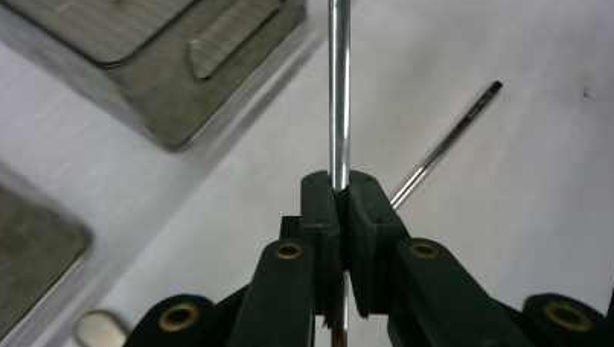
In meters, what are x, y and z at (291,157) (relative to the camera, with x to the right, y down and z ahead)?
(-0.009, -0.010, 0.203)

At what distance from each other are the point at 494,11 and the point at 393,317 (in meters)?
0.278

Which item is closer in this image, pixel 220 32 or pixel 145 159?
pixel 220 32

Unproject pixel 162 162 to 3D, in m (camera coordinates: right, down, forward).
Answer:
(-0.087, -0.007, 0.200)

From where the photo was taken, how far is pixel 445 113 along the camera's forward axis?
21.8 centimetres

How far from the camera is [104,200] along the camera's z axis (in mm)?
190

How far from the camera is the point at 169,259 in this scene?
176 millimetres

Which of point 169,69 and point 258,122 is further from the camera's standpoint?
point 258,122

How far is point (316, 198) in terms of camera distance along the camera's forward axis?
90 mm

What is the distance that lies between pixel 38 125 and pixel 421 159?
242 millimetres

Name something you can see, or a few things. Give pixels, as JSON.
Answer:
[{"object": "shiny metal rod", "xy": [337, 84]}]

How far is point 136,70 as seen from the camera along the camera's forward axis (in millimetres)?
141

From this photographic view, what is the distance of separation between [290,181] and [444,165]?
0.095 meters

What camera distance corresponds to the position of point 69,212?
0.186 m

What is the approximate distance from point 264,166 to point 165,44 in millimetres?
84

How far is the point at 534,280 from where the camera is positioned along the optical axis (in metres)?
0.174

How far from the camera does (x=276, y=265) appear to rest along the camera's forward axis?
6.6cm

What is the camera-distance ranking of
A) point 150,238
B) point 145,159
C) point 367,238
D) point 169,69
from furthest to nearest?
1. point 145,159
2. point 150,238
3. point 169,69
4. point 367,238
